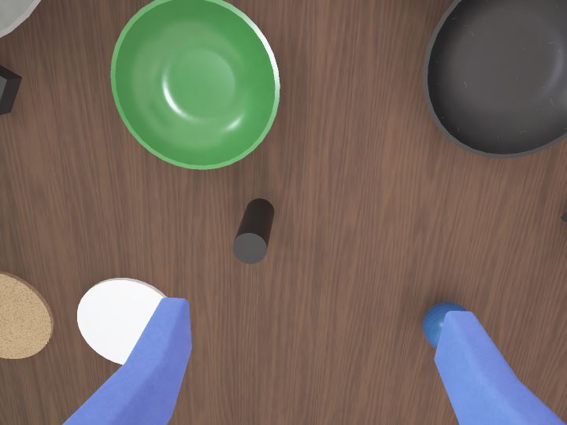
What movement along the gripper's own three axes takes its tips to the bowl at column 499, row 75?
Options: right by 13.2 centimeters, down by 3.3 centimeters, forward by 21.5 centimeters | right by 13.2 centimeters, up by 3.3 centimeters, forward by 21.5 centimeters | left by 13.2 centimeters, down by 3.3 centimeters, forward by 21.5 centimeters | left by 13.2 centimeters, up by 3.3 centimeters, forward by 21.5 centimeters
right by 13.2 centimeters, up by 3.3 centimeters, forward by 21.5 centimeters
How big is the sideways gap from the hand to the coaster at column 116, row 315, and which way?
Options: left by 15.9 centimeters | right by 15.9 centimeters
left by 15.9 centimeters
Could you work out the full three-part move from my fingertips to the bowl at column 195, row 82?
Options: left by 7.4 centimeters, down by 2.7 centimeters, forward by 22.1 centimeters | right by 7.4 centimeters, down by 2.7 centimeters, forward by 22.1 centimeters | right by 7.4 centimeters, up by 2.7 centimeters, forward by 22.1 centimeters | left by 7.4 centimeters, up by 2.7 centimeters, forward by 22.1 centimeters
left by 7.4 centimeters, up by 2.7 centimeters, forward by 22.1 centimeters
